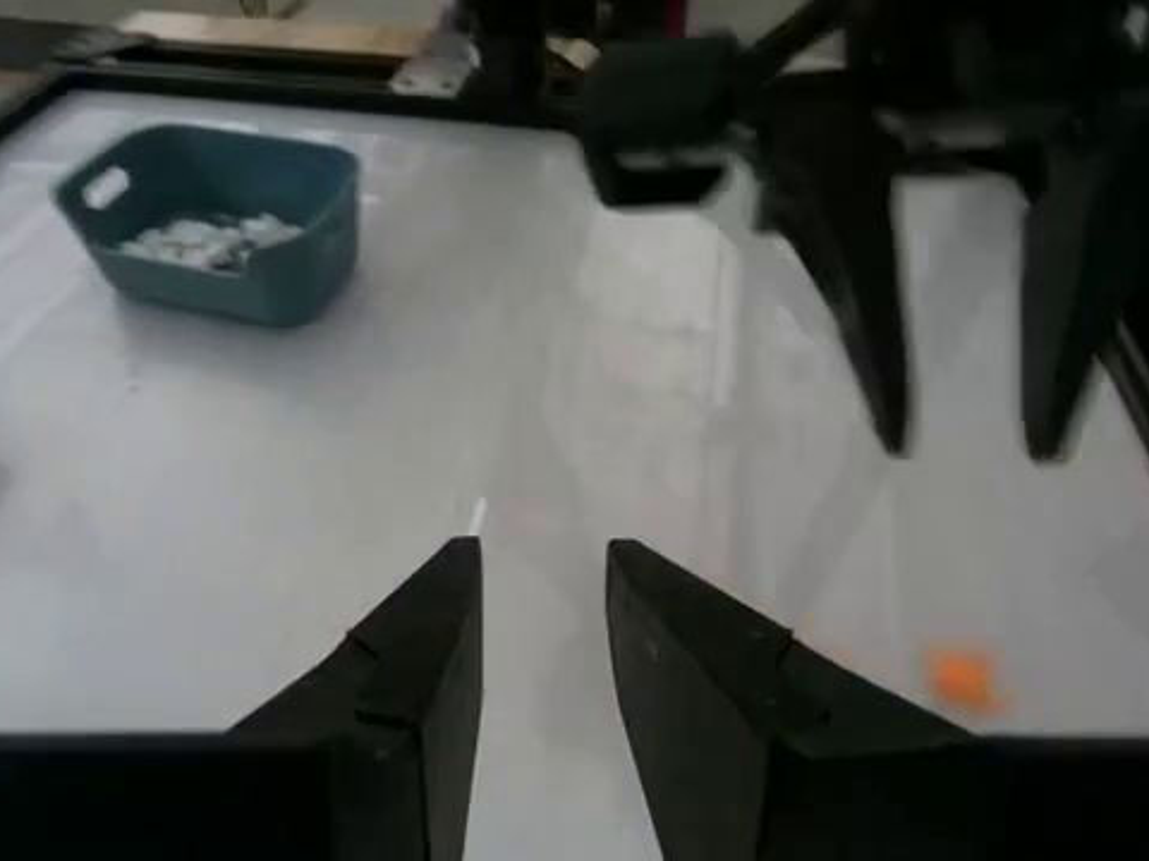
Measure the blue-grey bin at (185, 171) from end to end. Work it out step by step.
Physical size ~ 15.9 cm
Endpoints: (56, 200), (357, 243)
Apparent size = sqrt((357 - 56)**2 + (243 - 200)**2) = 304 px
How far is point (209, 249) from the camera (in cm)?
44.3
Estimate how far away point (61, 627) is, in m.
0.295
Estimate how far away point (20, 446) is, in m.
0.361
